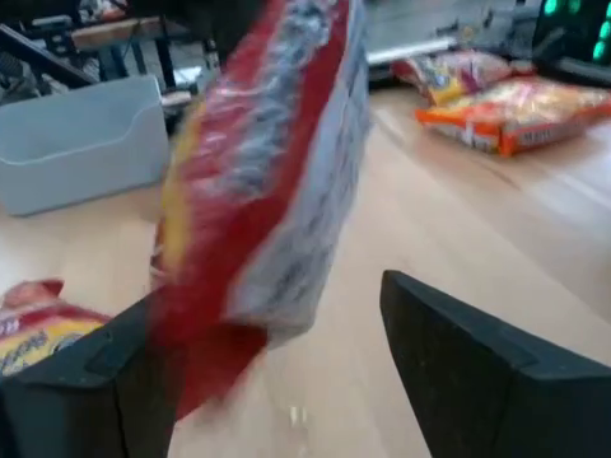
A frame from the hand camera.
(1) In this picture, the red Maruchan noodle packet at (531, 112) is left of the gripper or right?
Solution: From what I can see, right.
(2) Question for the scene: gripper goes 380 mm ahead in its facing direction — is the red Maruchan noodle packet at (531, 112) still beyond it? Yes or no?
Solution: no
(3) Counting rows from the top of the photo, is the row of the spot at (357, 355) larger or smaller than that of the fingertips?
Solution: The row number is larger for the spot at (357, 355).
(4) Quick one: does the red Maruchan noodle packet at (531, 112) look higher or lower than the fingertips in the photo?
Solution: The red Maruchan noodle packet at (531, 112) is higher in the photo.
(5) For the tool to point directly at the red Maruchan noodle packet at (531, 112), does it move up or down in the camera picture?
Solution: Go up.
